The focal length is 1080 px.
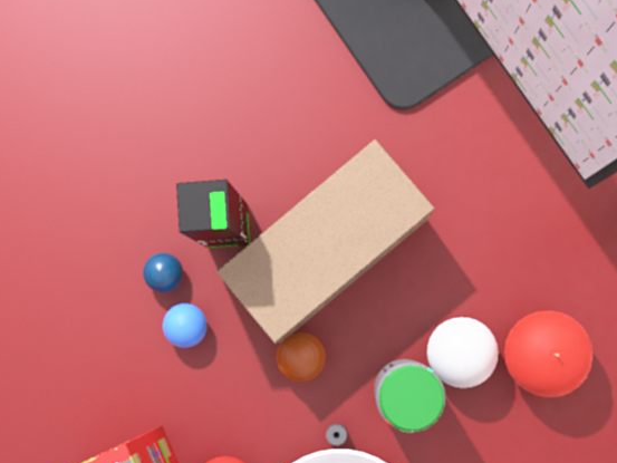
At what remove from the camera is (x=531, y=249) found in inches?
42.19

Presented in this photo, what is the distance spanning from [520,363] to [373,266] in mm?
176

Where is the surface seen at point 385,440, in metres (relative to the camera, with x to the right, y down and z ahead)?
(0.076, 0.205, 1.061)

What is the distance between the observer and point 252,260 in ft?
3.224

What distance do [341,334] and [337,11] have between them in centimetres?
32.6

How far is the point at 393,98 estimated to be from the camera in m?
1.081

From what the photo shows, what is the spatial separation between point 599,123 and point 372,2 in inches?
14.50

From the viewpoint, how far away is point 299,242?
3.223ft

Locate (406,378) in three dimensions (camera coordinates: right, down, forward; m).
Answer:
(0.085, 0.127, 0.933)

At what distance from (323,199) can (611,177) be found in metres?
0.303

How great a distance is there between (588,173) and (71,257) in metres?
0.517

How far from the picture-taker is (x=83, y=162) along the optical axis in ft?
3.607

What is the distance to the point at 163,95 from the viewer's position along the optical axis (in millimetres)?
1102

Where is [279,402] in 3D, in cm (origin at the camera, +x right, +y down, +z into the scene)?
(-2.9, 16.9, 106.8)

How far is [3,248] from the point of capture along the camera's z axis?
3.592 ft

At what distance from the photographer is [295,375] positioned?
1031 mm

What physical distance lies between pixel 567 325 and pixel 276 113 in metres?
0.356

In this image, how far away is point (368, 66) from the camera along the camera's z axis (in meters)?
1.086
